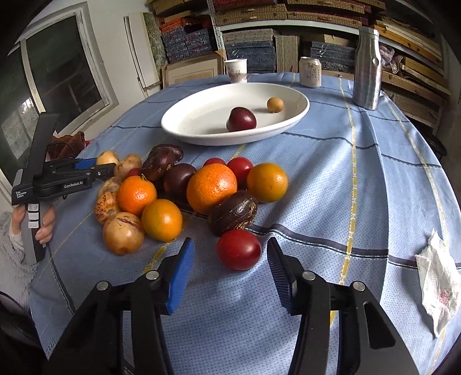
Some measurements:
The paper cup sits 0.434 m from the camera.
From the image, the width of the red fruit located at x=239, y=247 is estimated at 0.031 m.
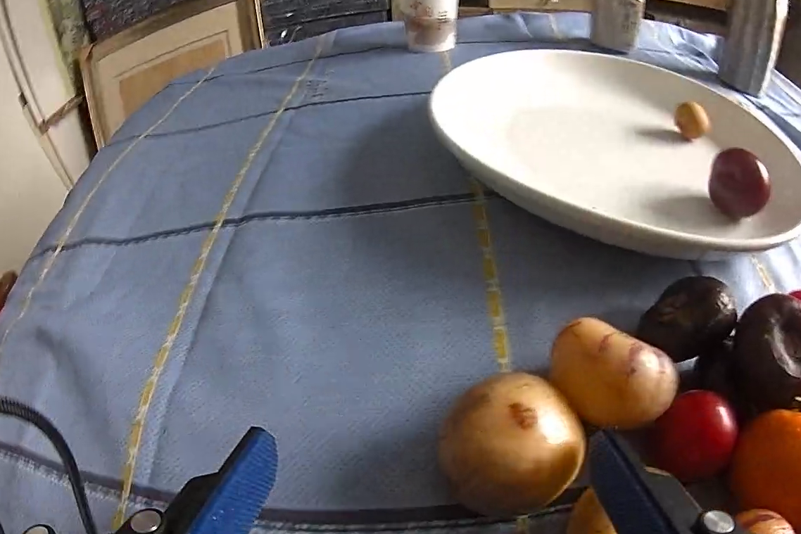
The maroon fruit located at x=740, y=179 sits 0.180 m from the camera.
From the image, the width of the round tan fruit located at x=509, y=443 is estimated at 0.041 m.
